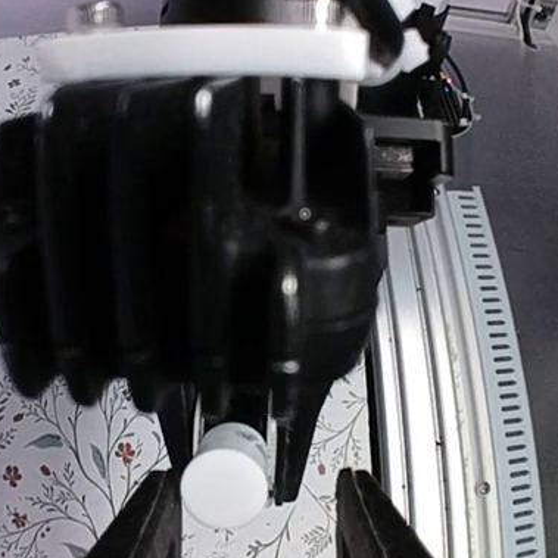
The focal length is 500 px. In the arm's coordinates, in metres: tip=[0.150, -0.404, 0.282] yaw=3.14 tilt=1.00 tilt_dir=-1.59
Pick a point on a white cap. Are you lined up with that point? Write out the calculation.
White cap: at (224, 483)
Going straight down, the gripper lands at: (259, 491)
Error right in the picture ~ -0.007 m
Error up in the picture ~ 0.001 m
Picture right, in the arm's axes = (cos(yaw), sin(yaw)) = (cos(3.14), sin(3.14)) = (-1.000, 0.002)
Picture up, in the arm's axes = (-sin(yaw), cos(yaw)) = (-0.002, -1.000)
Move = error right * picture right + error up * picture up = -0.007 * (-1.000, 0.002) + 0.001 * (-0.002, -1.000) = (0.007, -0.001) m
New position = tip + move = (0.150, -0.404) + (0.007, -0.001) = (0.157, -0.405) m
Length of the move = sqrt(0.007**2 + (-0.001)**2) = 0.007 m
Lined up (within 0.02 m)? 0.007 < 0.02, so yes
